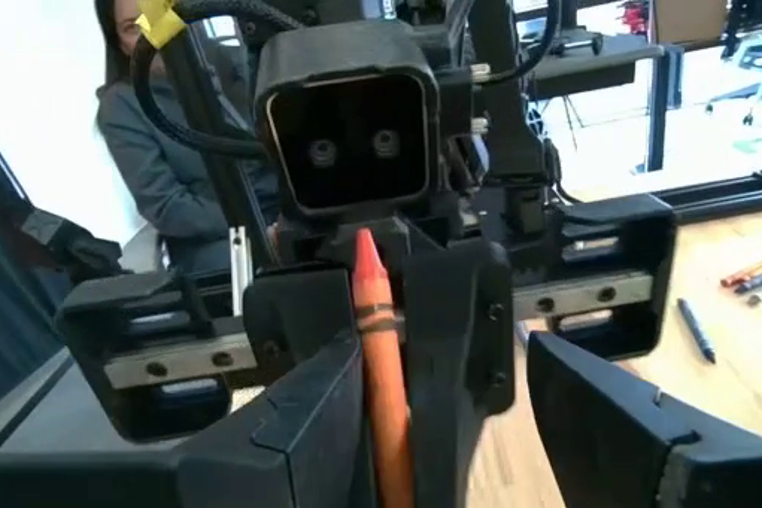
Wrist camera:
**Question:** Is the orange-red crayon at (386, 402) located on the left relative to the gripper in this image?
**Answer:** yes

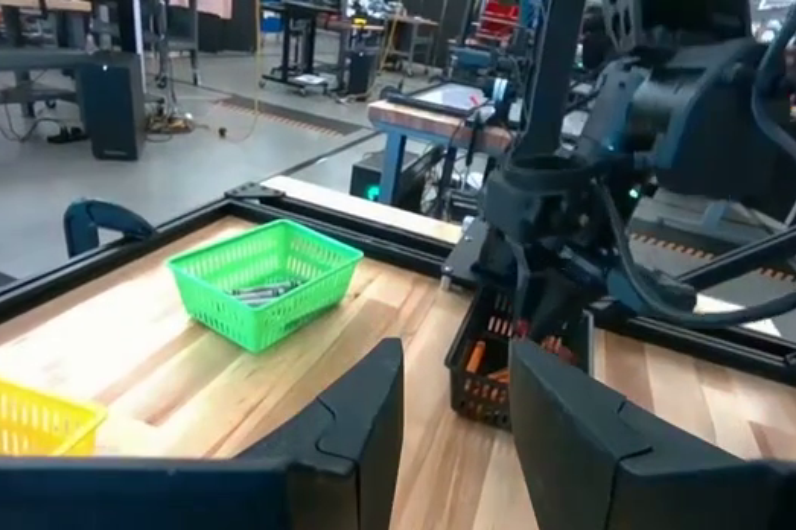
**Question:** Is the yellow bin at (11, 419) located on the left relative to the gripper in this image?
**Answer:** yes

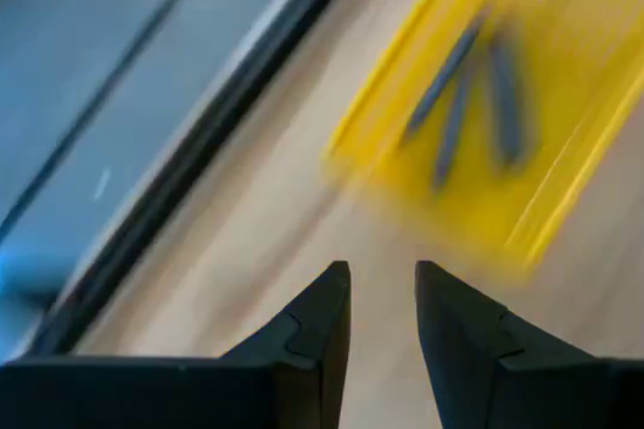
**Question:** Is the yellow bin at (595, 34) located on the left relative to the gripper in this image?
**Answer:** no

